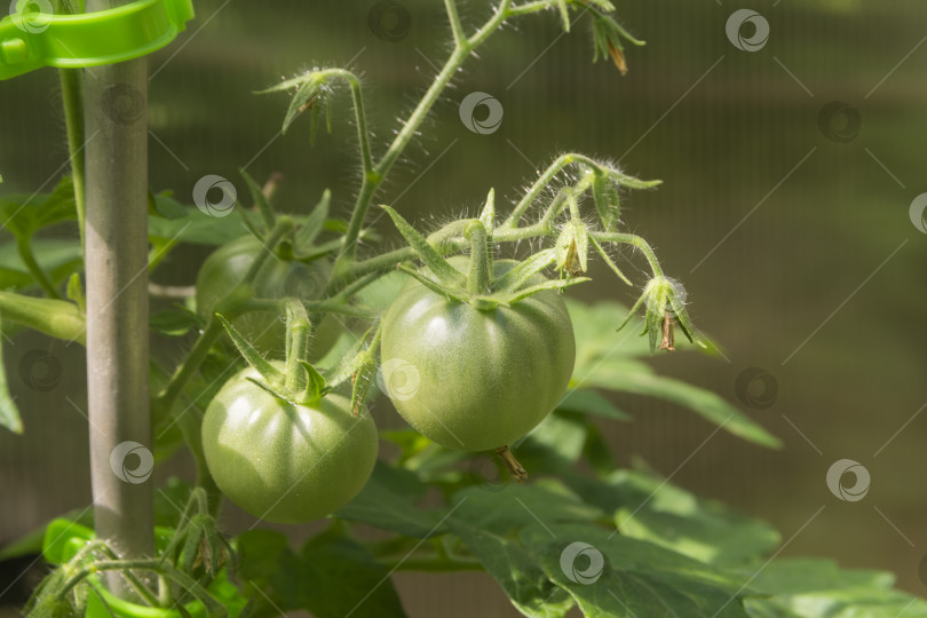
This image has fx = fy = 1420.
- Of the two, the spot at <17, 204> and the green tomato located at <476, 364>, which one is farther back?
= spot at <17, 204>
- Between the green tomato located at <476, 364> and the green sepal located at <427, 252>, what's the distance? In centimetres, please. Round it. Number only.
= 3
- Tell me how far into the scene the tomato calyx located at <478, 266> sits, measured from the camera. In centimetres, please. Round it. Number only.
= 35
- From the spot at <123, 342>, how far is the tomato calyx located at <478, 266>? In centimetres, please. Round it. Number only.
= 11
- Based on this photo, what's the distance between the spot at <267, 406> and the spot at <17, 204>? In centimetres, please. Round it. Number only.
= 13
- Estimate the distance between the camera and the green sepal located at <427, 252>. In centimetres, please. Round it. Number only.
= 35
